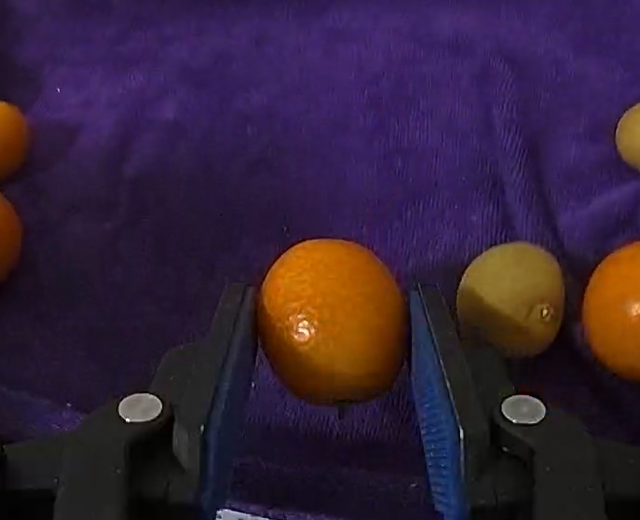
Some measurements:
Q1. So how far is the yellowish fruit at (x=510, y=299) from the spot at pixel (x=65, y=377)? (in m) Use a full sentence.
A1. A string stretched from the yellowish fruit at (x=510, y=299) to the spot at pixel (x=65, y=377) would measure 0.127 m.

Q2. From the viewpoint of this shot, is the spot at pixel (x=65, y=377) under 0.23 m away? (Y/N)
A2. Y

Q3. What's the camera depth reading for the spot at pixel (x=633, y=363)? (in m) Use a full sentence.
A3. Looking through the camera, the spot at pixel (x=633, y=363) is about 0.115 m away.

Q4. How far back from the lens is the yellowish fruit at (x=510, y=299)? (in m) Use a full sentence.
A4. The z-distance from the camera to the yellowish fruit at (x=510, y=299) is 0.125 m.

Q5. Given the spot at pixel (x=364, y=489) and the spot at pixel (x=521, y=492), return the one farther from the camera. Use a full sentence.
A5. Given the spot at pixel (x=364, y=489) and the spot at pixel (x=521, y=492), the farther one from the lens is the spot at pixel (x=364, y=489).

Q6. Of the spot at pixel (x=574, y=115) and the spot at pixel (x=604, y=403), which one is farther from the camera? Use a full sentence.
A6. Comparing the spot at pixel (x=574, y=115) and the spot at pixel (x=604, y=403), the more distant object is the spot at pixel (x=574, y=115).

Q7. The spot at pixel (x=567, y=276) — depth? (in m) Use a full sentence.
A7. From the look of it, the spot at pixel (x=567, y=276) is 0.143 m from the camera.

